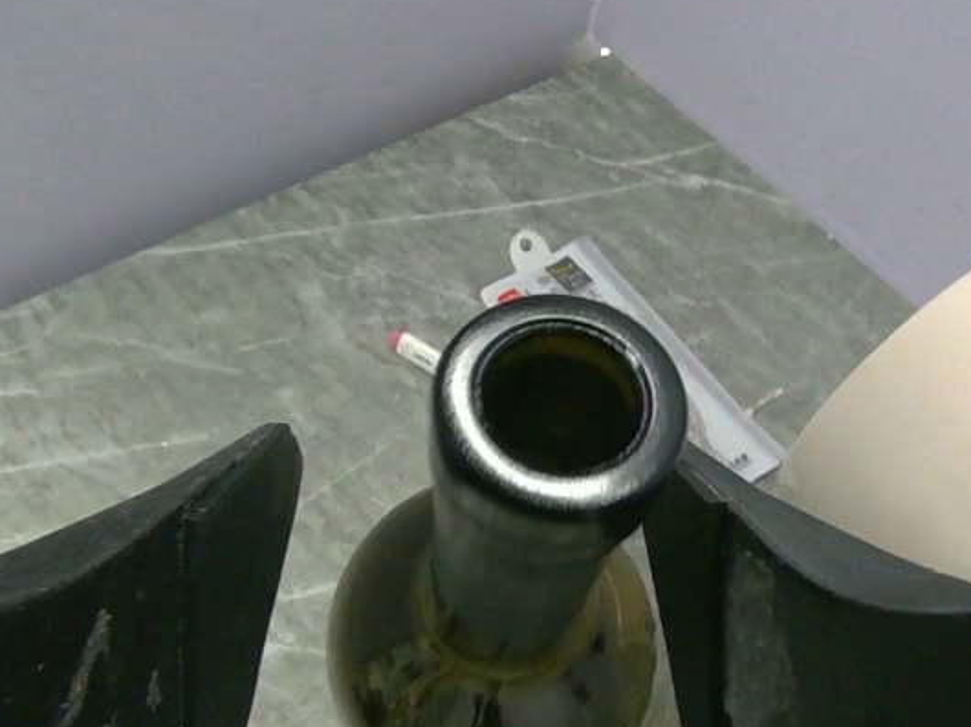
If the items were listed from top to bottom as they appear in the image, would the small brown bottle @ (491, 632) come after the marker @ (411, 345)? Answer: yes
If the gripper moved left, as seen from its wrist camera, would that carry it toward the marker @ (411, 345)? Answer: yes
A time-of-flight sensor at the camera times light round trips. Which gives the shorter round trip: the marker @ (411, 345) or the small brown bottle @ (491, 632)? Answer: the small brown bottle
